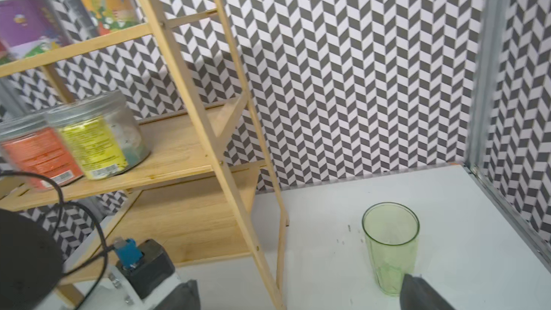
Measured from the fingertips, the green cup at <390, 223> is 37.3 centimeters away.
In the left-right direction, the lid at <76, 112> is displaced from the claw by 23.7 centimeters to the left.
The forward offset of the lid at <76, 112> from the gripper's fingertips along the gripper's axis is 20.3 centimeters.
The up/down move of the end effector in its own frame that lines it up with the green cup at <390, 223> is 20.4 centimeters down.
